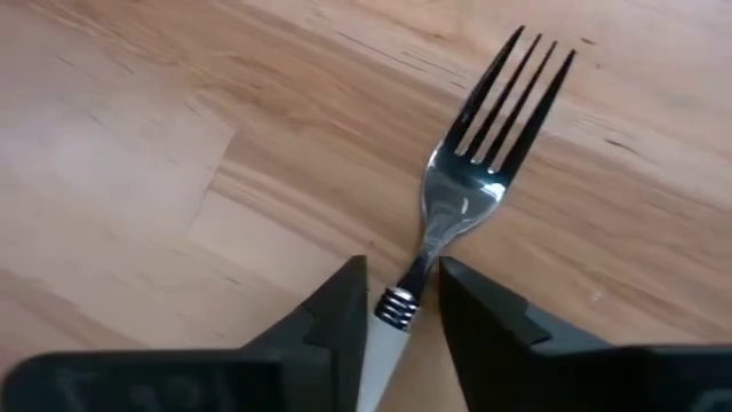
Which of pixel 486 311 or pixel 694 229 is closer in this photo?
pixel 486 311

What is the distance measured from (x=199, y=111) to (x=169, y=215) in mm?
34

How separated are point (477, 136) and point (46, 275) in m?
0.14

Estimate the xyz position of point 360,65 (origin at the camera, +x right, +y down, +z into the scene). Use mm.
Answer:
(-4, -43, 115)

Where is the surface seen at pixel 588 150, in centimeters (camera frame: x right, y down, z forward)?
(6.3, -1.6, 10.8)

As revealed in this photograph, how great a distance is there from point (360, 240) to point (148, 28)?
3.90 inches

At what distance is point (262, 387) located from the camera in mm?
36

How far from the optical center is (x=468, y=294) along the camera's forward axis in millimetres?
80

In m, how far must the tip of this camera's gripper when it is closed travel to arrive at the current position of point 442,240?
0.01

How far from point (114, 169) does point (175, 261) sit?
0.119 ft

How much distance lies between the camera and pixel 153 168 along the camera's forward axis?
0.385 ft

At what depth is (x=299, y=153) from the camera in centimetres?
11.4

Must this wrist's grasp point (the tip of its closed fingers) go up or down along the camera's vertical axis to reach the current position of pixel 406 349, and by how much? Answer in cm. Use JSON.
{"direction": "down", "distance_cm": 2.3}

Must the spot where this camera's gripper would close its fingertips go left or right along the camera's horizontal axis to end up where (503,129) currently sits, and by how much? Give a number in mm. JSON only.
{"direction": "right", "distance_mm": 28}

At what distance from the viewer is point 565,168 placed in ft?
0.35

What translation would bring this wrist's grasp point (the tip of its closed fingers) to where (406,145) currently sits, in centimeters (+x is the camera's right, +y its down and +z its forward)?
(0.0, -3.7, 0.3)

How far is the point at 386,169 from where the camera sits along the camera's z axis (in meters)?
0.11

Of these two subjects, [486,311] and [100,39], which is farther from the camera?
[100,39]

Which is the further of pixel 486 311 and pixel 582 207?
pixel 582 207

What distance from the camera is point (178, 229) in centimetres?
11.5

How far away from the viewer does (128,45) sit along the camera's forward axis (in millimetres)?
121

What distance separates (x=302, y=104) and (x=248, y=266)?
2.05 inches

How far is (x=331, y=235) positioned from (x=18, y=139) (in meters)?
0.11

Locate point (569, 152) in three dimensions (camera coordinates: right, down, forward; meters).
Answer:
(0.057, -0.016, 0.108)

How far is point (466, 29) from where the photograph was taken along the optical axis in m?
0.11
